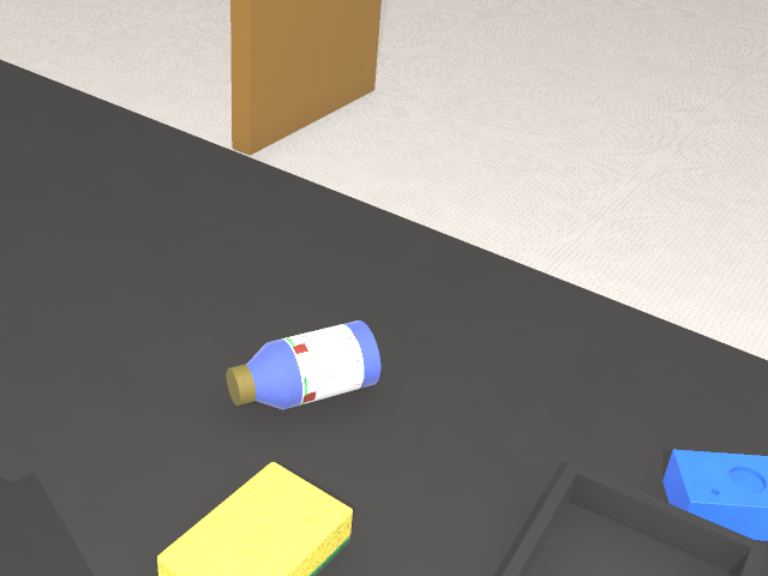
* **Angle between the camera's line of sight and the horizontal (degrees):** 34
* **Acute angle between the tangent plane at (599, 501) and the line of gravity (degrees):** 0
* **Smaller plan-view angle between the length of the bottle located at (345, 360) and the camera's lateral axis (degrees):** 28
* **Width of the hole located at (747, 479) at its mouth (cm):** 2.7
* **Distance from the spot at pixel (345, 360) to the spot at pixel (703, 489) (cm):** 28.3
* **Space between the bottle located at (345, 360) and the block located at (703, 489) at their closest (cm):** 23.3
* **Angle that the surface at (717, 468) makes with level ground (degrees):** 0
